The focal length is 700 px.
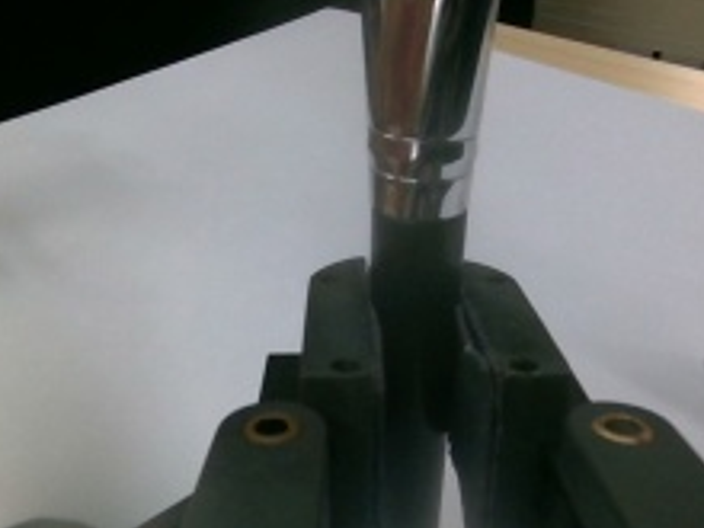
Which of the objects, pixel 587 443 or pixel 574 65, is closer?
pixel 587 443

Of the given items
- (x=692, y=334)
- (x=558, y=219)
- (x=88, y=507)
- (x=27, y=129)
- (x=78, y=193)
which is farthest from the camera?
(x=27, y=129)

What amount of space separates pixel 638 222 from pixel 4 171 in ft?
1.256

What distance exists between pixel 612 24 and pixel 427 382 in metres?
1.701

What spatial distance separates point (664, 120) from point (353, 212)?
0.621 feet

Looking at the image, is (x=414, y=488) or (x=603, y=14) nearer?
(x=414, y=488)

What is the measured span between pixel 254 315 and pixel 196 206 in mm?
107

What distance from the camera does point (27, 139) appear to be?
19.26 inches

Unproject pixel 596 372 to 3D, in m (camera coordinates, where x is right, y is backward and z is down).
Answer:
(0.088, -0.249, 0.039)

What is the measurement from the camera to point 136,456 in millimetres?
243

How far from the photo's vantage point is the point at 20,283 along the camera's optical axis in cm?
34.1

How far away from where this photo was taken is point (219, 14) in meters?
0.946

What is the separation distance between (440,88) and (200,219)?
0.315 metres

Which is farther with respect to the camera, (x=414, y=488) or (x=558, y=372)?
(x=414, y=488)

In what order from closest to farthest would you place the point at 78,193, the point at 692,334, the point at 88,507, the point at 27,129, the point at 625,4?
the point at 88,507 < the point at 692,334 < the point at 78,193 < the point at 27,129 < the point at 625,4

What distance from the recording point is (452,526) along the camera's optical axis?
20.7 centimetres

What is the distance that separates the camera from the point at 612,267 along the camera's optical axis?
0.969 ft

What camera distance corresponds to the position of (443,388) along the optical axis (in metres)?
0.085

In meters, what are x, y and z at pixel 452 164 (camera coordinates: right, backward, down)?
(0.010, -0.071, -0.010)

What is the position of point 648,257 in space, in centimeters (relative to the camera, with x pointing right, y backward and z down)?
(12.7, -29.8, -0.3)

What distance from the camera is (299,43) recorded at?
1.901ft

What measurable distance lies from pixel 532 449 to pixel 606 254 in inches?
9.86

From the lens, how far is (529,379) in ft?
0.226
